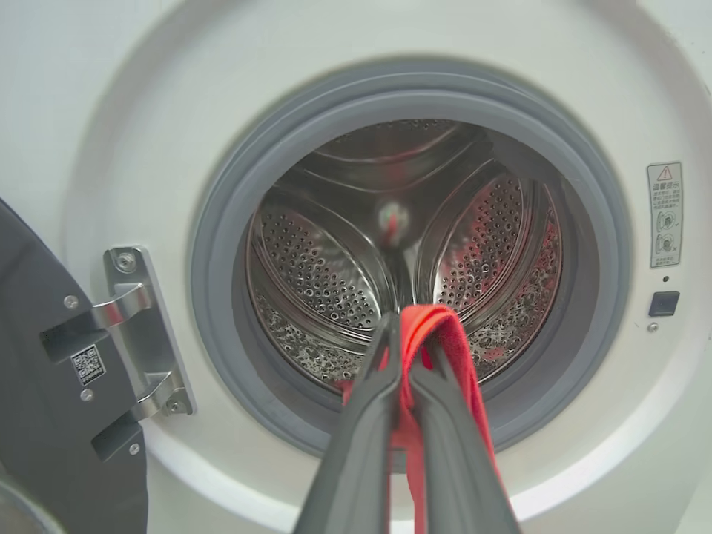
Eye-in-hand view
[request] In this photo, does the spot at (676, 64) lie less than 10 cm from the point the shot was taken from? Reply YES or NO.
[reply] NO
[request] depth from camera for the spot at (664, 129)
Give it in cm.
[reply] 20.2
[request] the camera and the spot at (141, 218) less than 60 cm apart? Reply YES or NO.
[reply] YES
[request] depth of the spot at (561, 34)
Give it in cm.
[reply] 18.4
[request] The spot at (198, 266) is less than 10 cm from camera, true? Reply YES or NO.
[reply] NO
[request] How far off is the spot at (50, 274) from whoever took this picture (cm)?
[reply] 19.5
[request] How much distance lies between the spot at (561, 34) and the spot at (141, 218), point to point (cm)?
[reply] 27.3
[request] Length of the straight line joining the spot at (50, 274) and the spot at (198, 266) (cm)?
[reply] 7.6
